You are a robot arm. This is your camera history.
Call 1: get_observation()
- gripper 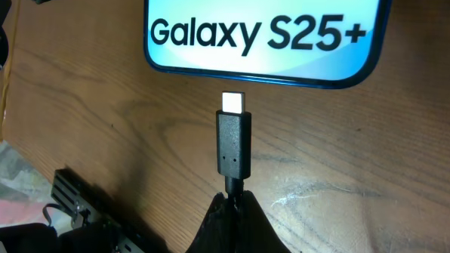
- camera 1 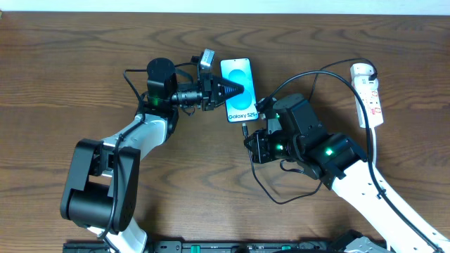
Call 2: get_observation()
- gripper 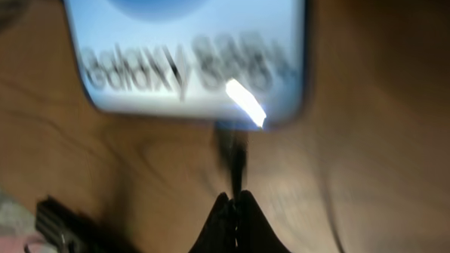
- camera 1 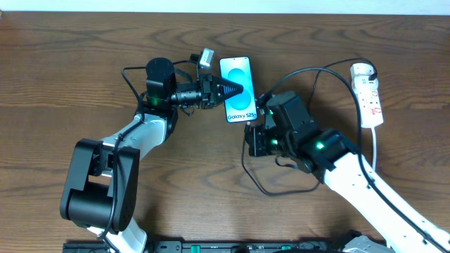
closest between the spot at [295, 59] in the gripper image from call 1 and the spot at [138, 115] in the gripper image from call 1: the spot at [295, 59] in the gripper image from call 1
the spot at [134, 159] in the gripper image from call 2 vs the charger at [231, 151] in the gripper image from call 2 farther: the spot at [134, 159] in the gripper image from call 2
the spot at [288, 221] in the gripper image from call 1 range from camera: 26.9 centimeters
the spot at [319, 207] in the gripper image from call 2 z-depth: 23.6 centimeters
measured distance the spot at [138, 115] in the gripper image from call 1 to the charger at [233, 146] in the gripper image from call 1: 34.2 centimeters
